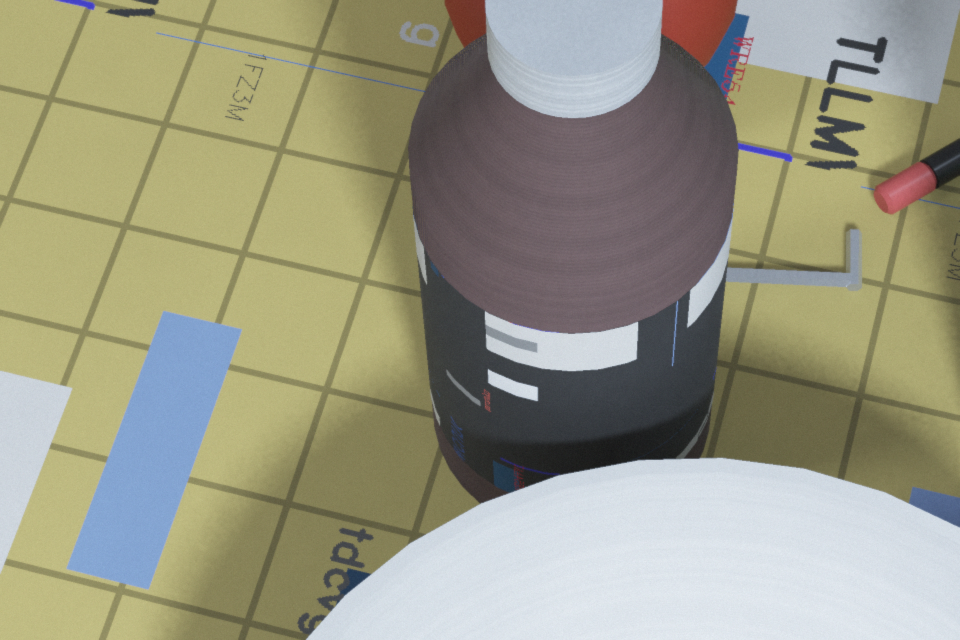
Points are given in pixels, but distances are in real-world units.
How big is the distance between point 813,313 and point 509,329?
0.12 metres

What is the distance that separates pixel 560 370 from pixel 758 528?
2.20 inches

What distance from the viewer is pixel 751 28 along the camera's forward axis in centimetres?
63.5

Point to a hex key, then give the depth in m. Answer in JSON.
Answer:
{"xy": [810, 277], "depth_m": 0.599}

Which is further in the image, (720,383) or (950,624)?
(720,383)

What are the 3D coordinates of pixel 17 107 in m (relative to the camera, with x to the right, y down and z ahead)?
(-0.109, -0.050, 0.630)

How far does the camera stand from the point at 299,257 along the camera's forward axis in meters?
0.61

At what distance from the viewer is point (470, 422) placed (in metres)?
0.55

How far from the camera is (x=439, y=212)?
48.6 cm

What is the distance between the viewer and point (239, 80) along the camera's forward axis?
2.074 ft

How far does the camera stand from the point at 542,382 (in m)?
0.51

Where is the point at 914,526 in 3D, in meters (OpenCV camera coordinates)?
(0.083, 0.040, 0.513)

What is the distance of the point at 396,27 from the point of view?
63.8 cm

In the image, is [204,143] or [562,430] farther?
[204,143]

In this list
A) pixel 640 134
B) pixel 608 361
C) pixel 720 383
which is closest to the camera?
pixel 640 134

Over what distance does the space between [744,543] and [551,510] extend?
4.1 centimetres

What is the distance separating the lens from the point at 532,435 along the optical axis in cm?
53.4

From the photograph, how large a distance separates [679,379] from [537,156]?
0.08 metres
